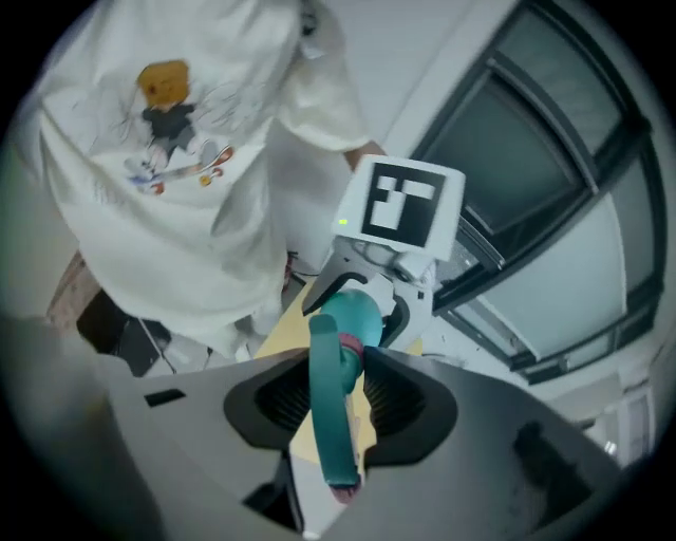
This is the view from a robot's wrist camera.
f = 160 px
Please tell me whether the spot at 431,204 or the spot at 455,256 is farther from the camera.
spot at 455,256

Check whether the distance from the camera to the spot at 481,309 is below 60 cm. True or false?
false

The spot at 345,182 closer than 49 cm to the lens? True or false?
false

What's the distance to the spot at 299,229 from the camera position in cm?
95.9

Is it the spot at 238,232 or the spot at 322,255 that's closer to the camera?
spot at 238,232

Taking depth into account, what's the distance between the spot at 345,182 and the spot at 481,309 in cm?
191.5

